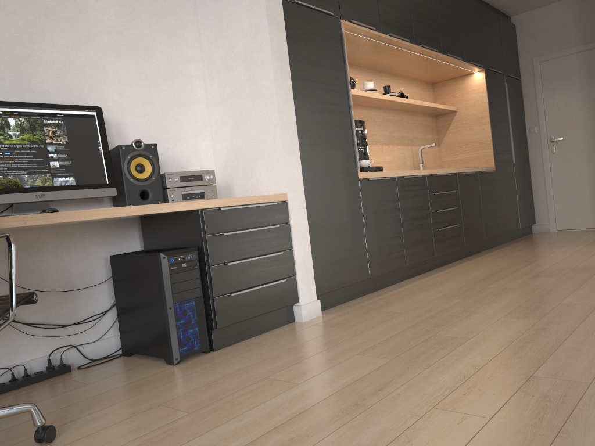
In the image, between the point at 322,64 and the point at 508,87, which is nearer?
the point at 322,64

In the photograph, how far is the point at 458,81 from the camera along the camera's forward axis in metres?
5.66

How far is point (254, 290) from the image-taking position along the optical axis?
2720 mm

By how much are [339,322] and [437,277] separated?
1411mm

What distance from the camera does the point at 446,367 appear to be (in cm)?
193

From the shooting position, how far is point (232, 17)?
3.11 m

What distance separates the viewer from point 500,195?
556cm

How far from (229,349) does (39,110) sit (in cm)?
145

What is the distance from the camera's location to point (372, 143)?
4.80 meters

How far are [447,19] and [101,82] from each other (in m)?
3.40

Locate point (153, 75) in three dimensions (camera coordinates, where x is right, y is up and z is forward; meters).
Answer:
(-0.85, 0.87, 3.04)

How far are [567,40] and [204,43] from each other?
474 centimetres

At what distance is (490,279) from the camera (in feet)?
11.9

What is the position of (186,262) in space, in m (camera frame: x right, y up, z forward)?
(-0.53, -0.19, 2.44)

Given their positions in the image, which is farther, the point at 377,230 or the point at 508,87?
the point at 508,87

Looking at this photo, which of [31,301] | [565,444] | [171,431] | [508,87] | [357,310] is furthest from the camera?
[508,87]

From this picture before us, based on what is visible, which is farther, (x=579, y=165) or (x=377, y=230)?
(x=579, y=165)

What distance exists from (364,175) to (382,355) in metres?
1.68

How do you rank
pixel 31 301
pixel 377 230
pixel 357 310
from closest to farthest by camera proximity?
pixel 31 301 < pixel 357 310 < pixel 377 230

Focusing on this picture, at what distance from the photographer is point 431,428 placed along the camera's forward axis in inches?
56.9

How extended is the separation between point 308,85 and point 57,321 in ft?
6.35

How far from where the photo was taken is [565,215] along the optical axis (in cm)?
622

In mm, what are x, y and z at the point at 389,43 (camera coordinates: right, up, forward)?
(734, 1433, 4106)
